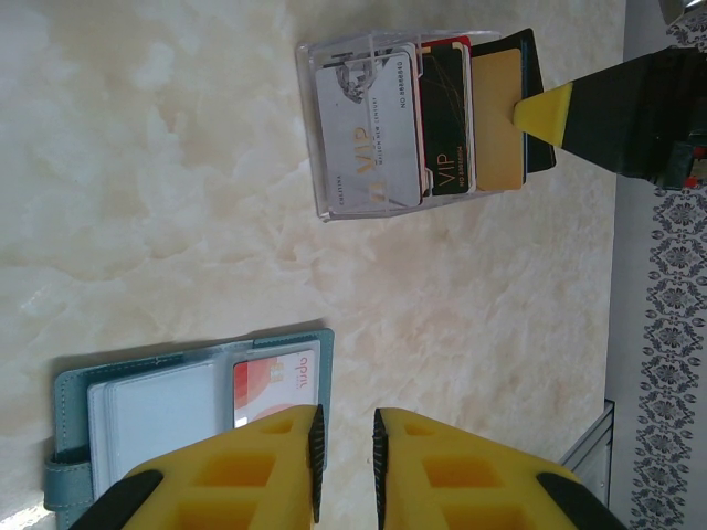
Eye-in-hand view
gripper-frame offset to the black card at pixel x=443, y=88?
5.7 cm right / 5.5 cm up / 21.5 cm forward
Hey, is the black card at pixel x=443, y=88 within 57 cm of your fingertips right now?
Yep
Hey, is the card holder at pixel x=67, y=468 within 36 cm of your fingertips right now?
Yep
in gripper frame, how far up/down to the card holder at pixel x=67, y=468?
9.5 cm down
